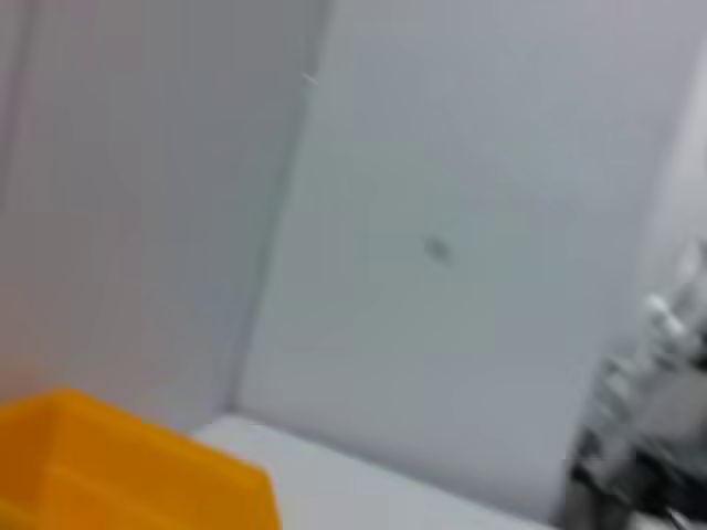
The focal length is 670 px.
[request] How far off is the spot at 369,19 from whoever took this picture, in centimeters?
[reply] It's roughly 74.2 cm from the lens.
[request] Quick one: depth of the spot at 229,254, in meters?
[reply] Around 0.701 m.
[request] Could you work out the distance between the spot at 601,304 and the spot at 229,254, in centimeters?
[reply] Approximately 39.3 cm.
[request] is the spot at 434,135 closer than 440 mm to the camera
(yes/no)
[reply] No.
